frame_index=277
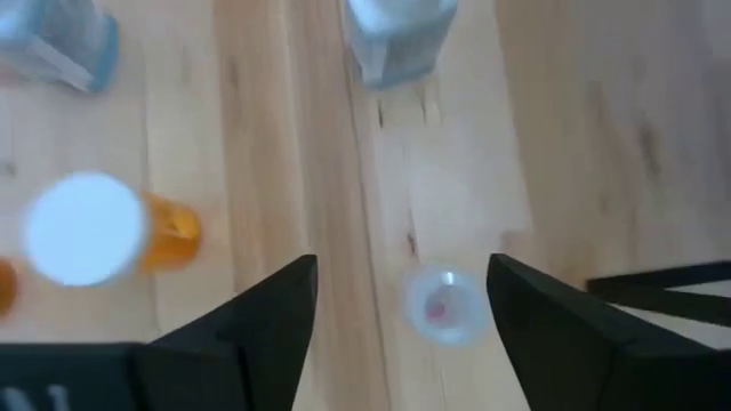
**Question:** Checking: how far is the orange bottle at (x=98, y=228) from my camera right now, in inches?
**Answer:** Roughly 5.6 inches.

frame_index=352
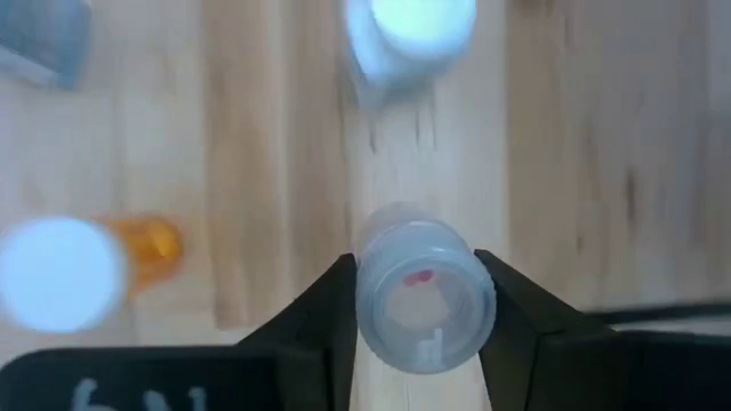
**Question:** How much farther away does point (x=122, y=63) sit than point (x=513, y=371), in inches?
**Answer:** Roughly 5.0 inches.

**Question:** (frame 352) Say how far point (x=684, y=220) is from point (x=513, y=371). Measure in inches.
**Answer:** That's roughly 9.5 inches.

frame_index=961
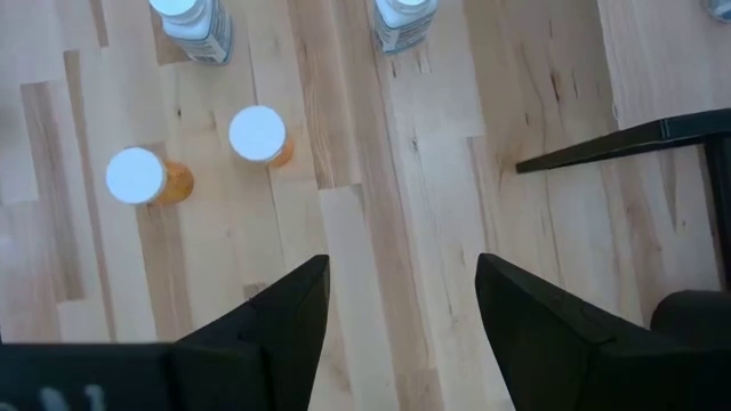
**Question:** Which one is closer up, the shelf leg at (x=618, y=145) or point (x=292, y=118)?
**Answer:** Closer: the shelf leg at (x=618, y=145)

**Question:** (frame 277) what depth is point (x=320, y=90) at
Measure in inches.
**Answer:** Somewhere near 8.7 inches.

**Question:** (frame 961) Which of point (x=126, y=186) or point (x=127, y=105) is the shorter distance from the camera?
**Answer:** I'd say point (x=126, y=186).

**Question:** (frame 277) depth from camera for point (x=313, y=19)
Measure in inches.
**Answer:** Roughly 8.9 inches.

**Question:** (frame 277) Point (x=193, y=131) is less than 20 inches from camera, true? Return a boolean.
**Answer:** true

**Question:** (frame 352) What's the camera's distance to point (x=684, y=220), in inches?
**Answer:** I'd say 9.3 inches.

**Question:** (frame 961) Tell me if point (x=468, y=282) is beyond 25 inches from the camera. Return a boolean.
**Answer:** false

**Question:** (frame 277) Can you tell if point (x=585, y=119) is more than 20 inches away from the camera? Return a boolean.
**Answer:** false

